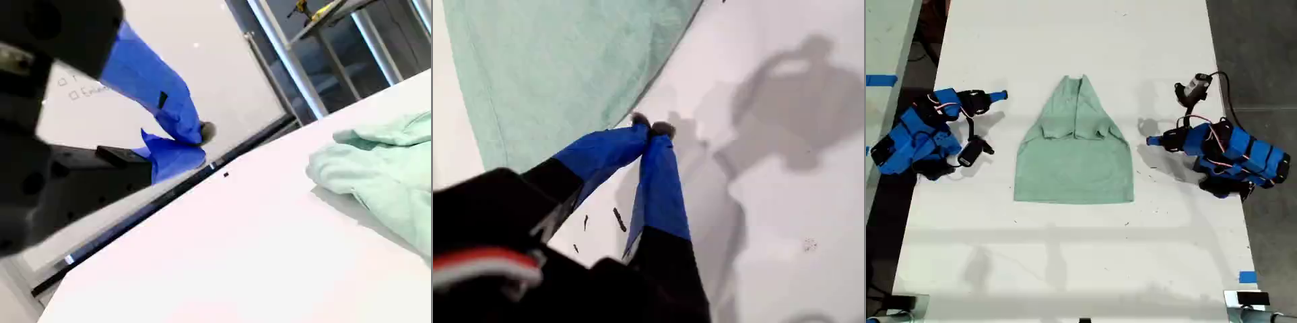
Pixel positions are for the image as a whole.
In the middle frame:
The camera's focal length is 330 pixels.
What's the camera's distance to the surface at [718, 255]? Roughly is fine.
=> 8 in
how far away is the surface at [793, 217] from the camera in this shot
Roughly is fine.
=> 7 in
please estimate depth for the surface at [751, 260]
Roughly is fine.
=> 8 in
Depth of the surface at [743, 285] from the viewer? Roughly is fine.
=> 8 in
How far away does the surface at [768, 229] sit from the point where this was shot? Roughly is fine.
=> 8 in
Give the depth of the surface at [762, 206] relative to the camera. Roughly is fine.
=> 8 in
